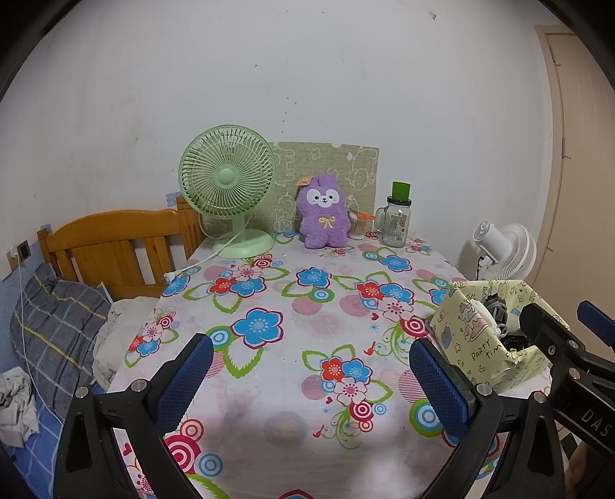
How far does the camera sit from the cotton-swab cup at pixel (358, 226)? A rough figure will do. 69 centimeters.
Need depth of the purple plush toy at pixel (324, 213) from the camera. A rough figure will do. 62 centimeters.
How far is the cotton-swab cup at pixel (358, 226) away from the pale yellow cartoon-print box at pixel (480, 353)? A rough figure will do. 52 centimeters.
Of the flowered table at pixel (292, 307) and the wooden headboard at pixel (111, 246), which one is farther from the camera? The wooden headboard.
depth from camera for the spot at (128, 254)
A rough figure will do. 68 centimeters.
